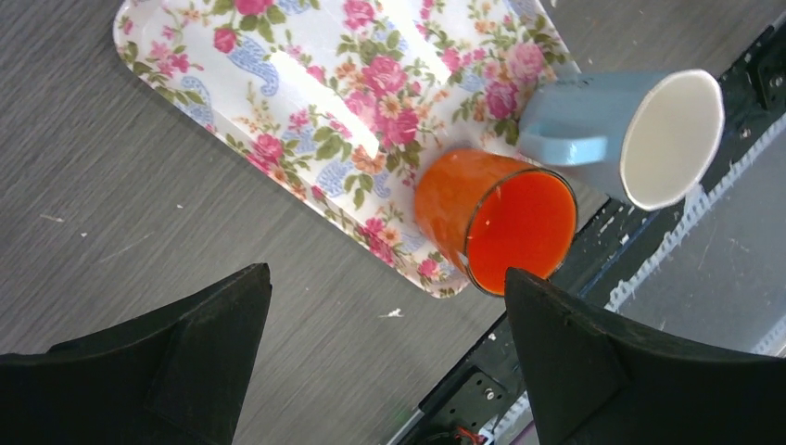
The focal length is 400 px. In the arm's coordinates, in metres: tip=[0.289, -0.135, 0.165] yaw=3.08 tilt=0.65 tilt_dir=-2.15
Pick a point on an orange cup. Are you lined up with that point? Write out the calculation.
Orange cup: pixel (492, 184)
Going straight down, the gripper lands at: (315, 188)
Offset right in the image ≈ 0.088 m
Offset up in the image ≈ 0.012 m
Image right, in the arm's axes = (cos(yaw), sin(yaw)) = (cos(3.08), sin(3.08)) = (-0.998, 0.062)
Image up, in the arm's axes = (-sin(yaw), cos(yaw)) = (-0.062, -0.998)
Move = offset right * image right + offset up * image up = 0.088 * (-0.998, 0.062) + 0.012 * (-0.062, -0.998) = (-0.089, -0.007) m
Target = tip + move = (0.289, -0.135) + (-0.089, -0.007) = (0.200, -0.142) m
Distance to move = sqrt((-0.089)^2 + (-0.007)^2) = 0.089 m
Lined up (within 0.02 m)? 0.089 >= 0.02, so no
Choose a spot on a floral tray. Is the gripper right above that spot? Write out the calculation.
Floral tray: pixel (339, 87)
Going straight down, the gripper lands at: (315, 188)
Offset right in the image ≈ 0.020 m
Offset up in the image ≈ 0.066 m
Image right, in the arm's axes = (cos(yaw), sin(yaw)) = (cos(3.08), sin(3.08)) = (-0.998, 0.062)
Image up, in the arm's axes = (-sin(yaw), cos(yaw)) = (-0.062, -0.998)
Move = offset right * image right + offset up * image up = 0.020 * (-0.998, 0.062) + 0.066 * (-0.062, -0.998) = (-0.024, -0.065) m
Target = tip + move = (0.289, -0.135) + (-0.024, -0.065) = (0.265, -0.200) m
Distance to move = sqrt((-0.024)^2 + (-0.065)^2) = 0.069 m
Lined up (within 0.02 m)? 0.069 >= 0.02, so no
